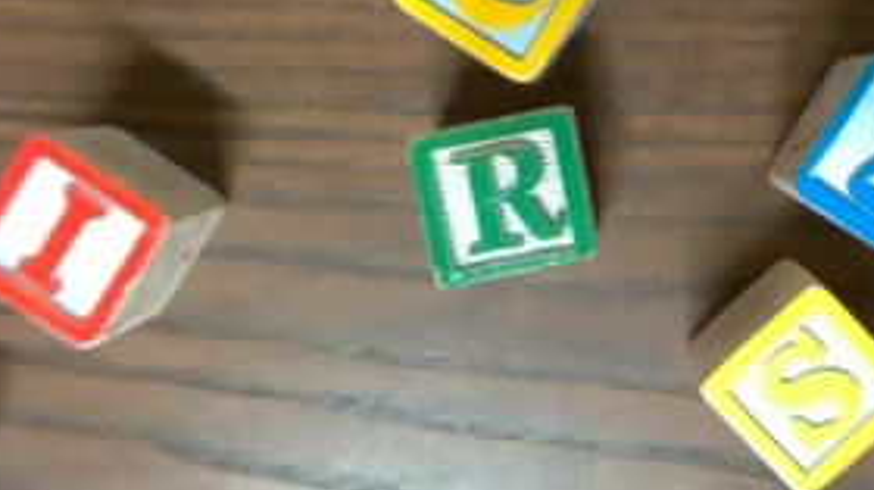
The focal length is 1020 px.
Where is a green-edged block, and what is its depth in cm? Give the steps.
Pixel: (497, 170)
Endpoints: (422, 214), (583, 181)
Size in the image = sqrt((583 - 422)**2 + (214 - 181)**2) = 164 px
Actual size ~ 3.0 cm
Distance from the camera = focal length * actual size / size in the image = 1020 * 3.0 / 164 = 18.7 cm
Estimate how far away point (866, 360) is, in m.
0.186
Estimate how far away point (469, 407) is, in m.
0.218
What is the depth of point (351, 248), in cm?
21.5
